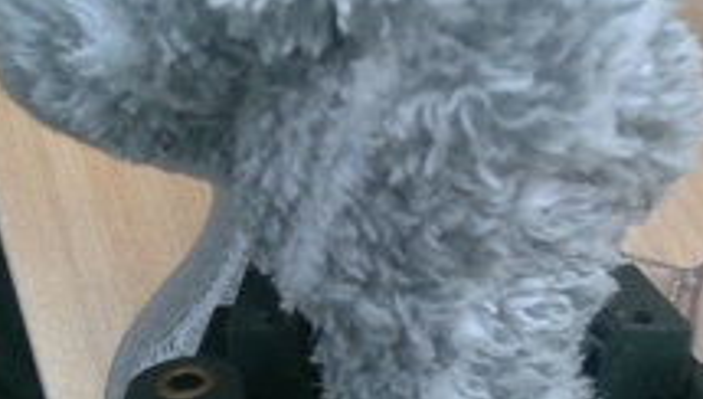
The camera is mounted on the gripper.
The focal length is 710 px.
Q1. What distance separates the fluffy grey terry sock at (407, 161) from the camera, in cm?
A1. Around 6.8 cm.

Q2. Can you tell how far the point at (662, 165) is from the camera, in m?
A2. 0.070 m or so.

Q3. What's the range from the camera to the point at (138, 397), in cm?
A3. Maybe 6.8 cm.

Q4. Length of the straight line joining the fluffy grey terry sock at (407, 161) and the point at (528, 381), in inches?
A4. Looks like 1.0 in.

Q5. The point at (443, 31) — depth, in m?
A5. Somewhere near 0.066 m.

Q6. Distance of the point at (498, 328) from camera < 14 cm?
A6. Yes.

